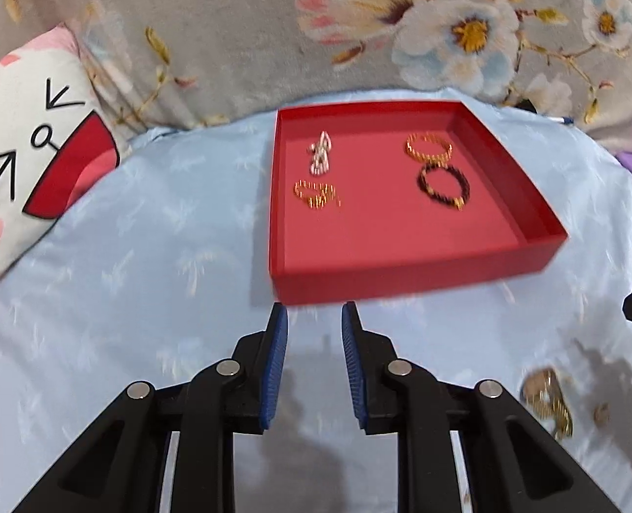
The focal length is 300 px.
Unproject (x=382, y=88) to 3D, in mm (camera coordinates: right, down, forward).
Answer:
(108, -267, 420)

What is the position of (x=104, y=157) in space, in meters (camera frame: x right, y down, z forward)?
(-0.314, -0.140, 0.348)

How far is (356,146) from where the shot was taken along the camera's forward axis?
347 millimetres

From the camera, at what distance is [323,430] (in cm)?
15.9

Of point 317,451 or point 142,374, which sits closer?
point 317,451

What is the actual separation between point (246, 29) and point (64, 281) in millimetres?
399

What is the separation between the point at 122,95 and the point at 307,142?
1.167 ft

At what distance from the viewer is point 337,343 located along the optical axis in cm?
20.0

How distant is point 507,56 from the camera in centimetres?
33.5

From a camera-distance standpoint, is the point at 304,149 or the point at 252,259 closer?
the point at 252,259

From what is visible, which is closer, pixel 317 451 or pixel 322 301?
pixel 317 451

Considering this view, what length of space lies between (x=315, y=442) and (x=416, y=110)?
0.370 m

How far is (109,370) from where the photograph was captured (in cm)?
18.1

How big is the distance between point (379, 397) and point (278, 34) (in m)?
0.443

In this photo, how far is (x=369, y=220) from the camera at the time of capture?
274mm

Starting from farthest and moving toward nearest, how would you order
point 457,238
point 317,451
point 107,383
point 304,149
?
point 304,149 → point 457,238 → point 107,383 → point 317,451

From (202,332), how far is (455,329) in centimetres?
18.5

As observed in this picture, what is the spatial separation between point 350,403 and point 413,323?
73mm

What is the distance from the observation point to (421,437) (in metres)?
0.054

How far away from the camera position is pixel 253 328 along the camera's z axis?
211 millimetres

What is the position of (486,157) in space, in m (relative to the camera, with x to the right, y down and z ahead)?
(0.198, -0.111, 0.294)

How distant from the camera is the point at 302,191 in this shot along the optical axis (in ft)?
0.993

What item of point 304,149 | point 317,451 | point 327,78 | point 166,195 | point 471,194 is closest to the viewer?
point 317,451
